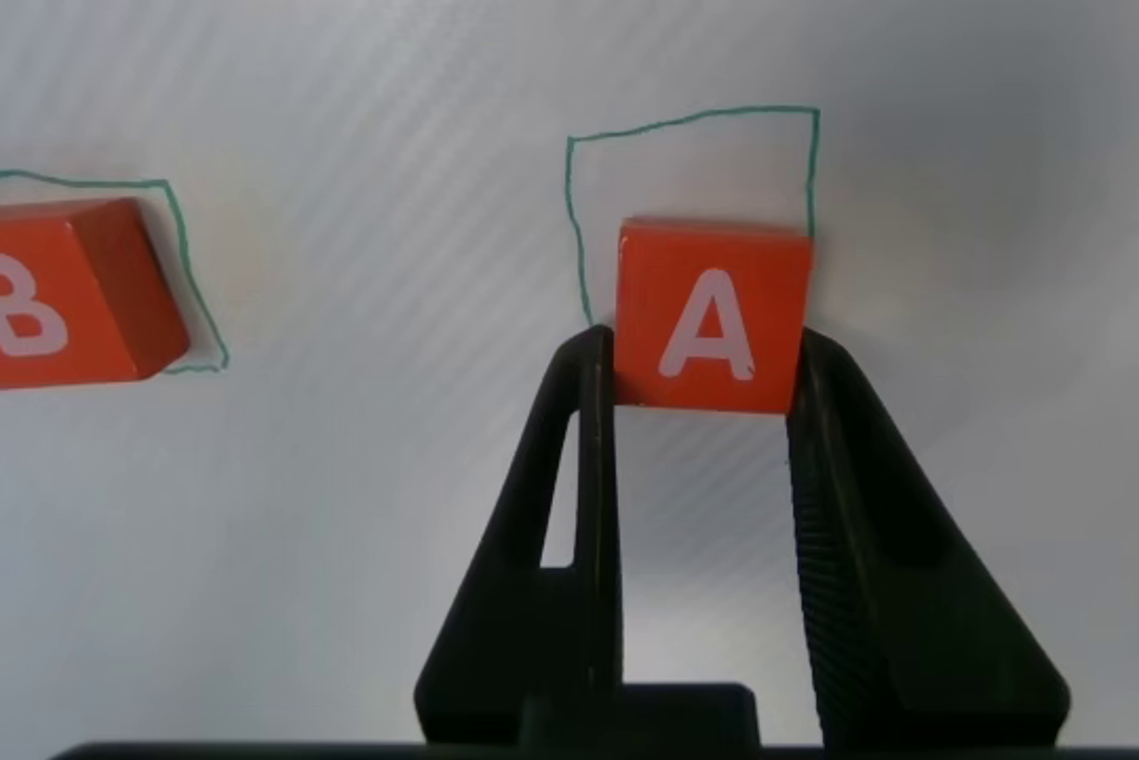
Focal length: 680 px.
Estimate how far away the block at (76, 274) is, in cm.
11.4
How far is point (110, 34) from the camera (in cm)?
10.7
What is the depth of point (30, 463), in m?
0.142
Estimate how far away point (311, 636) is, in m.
0.164
